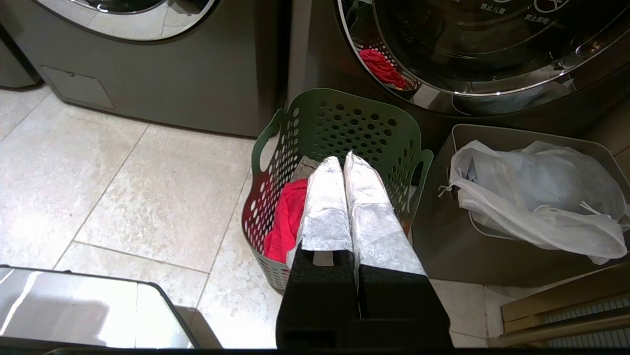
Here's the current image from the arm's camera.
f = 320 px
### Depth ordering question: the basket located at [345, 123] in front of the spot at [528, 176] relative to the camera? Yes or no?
No.

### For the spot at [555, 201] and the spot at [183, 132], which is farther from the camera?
The spot at [183, 132].

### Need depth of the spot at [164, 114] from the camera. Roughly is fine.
90 centimeters.

